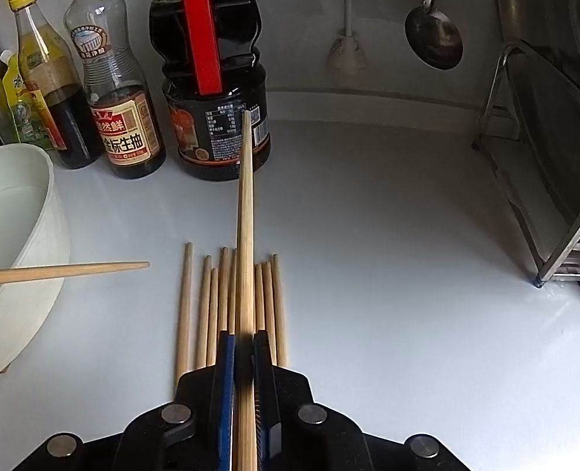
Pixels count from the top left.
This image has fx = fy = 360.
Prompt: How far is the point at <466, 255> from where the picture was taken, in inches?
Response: That's 12.2 inches.

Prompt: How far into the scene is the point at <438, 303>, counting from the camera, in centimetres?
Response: 27.6 centimetres from the camera.

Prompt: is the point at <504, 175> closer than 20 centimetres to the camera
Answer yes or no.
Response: No.

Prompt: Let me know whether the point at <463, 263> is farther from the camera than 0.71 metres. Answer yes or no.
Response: No.

